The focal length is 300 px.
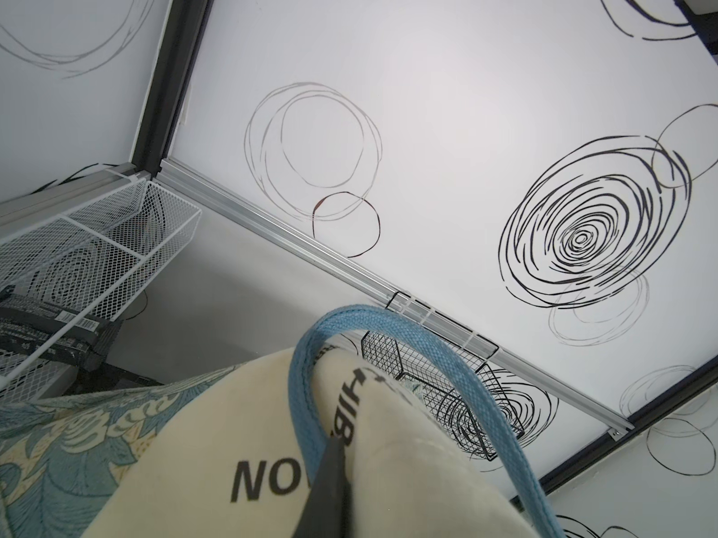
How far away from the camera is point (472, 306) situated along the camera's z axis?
0.610 meters

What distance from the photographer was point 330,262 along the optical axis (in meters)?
0.531

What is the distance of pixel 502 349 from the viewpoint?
65.0cm

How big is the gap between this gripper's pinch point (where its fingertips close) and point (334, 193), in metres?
0.432

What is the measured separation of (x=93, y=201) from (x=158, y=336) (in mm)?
373

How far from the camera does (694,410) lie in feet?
2.391

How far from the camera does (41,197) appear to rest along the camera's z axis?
0.264m

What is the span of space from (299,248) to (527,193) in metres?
0.393

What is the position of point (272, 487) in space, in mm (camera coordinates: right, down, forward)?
(-25, 59, 86)

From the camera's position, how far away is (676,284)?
619 mm

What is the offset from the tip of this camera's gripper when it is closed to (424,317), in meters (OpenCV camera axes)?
(0.124, 0.035, 0.476)

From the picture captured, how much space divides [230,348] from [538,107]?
0.677 metres

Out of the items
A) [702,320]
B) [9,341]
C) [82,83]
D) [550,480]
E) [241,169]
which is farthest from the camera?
[550,480]

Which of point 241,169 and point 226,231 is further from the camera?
point 226,231

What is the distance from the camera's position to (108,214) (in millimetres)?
349

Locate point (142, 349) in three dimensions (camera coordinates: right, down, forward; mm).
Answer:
(-443, 154, 605)

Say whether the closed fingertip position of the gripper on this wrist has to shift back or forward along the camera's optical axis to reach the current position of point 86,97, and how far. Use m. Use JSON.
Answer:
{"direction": "forward", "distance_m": 0.208}

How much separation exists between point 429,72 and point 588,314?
0.557 meters

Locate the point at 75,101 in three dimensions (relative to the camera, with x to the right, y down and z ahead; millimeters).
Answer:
(-284, -156, 296)

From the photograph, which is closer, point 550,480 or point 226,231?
point 226,231

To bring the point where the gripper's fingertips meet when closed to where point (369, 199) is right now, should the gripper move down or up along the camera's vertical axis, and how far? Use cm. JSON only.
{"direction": "up", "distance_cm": 15.8}

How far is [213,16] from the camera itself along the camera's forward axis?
37.8 cm

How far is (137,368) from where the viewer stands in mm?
619

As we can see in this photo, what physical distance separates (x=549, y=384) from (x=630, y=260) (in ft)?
0.990

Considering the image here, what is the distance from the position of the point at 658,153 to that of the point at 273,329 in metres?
0.726

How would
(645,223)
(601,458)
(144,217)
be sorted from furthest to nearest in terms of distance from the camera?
1. (601,458)
2. (645,223)
3. (144,217)

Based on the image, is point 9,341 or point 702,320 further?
point 702,320
